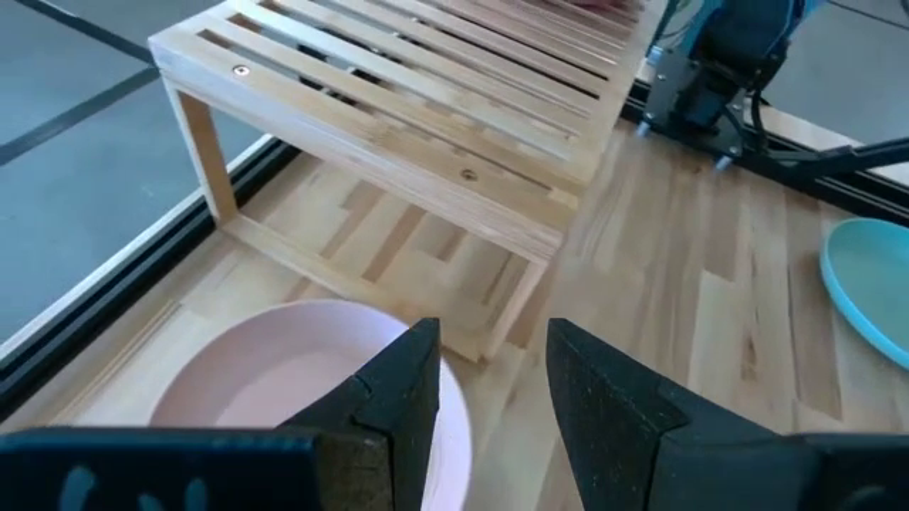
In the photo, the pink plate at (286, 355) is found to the left of the gripper.
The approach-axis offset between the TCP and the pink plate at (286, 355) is 8 inches.
